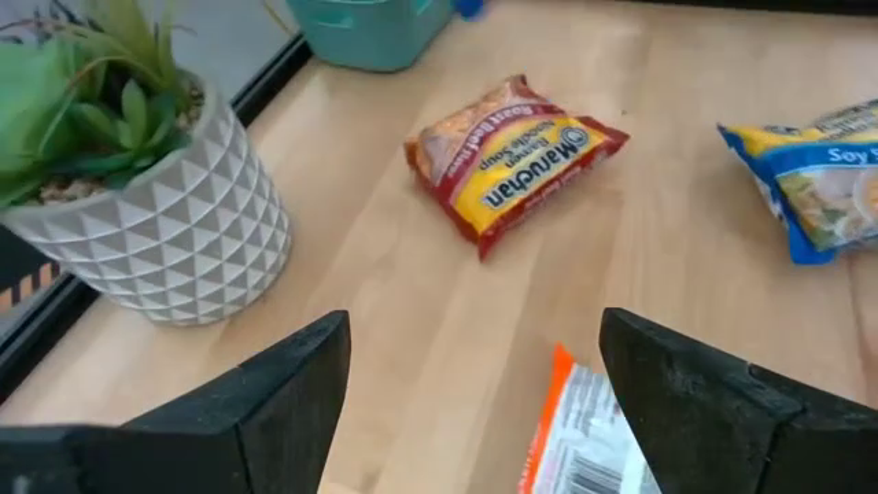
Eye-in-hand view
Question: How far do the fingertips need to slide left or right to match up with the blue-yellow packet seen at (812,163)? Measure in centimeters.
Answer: 22.3 cm right.

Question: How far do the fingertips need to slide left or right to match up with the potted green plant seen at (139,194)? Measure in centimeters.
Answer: 15.5 cm left.

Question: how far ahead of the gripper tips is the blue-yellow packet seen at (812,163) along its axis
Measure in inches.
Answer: Approximately 7.2 in.

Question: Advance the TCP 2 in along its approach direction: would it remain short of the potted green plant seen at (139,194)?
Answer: Yes.

